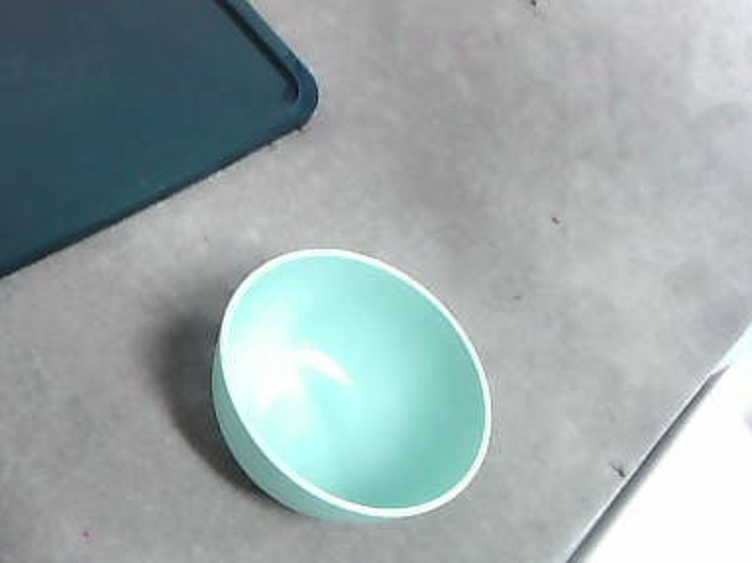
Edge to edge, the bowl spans 11.8 centimeters.
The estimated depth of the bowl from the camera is 41.8 centimeters.
